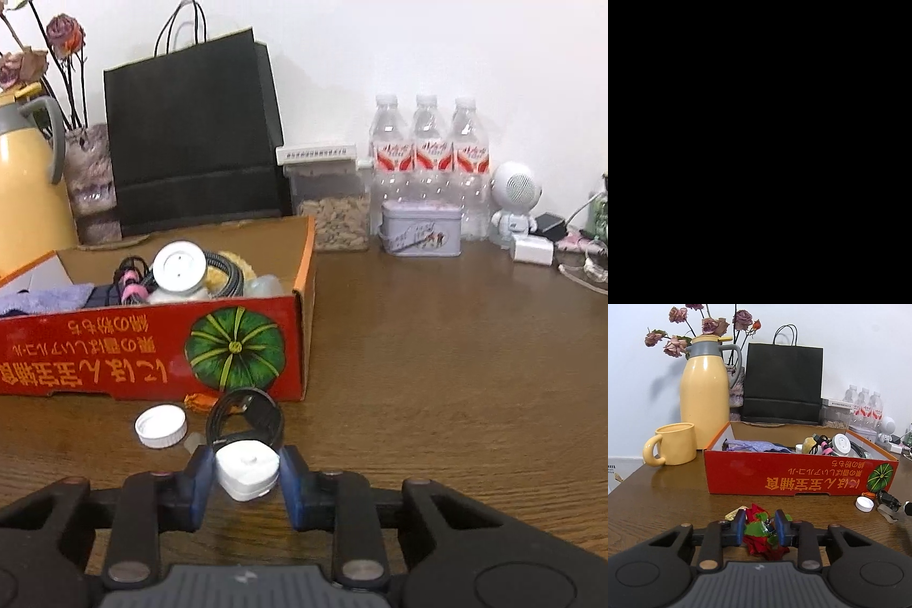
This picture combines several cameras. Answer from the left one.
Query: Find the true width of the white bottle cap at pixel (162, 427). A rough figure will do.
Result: Approx. 31 mm
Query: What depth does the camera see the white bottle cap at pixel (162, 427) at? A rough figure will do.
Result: Approx. 222 mm
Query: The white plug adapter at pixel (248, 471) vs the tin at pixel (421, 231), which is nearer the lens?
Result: The white plug adapter
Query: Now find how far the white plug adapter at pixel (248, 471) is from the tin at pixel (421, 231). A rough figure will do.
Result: Approx. 442 mm
